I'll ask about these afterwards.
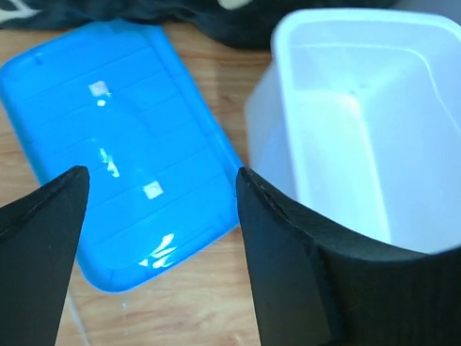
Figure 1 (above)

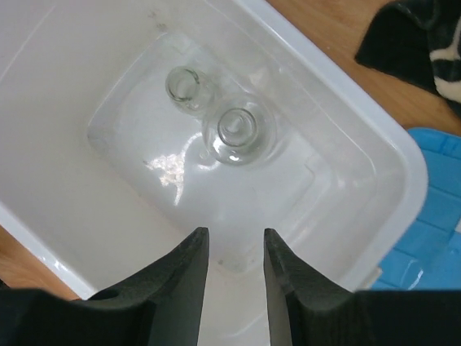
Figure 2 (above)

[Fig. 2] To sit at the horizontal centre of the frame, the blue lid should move left.
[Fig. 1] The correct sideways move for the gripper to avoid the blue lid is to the right.
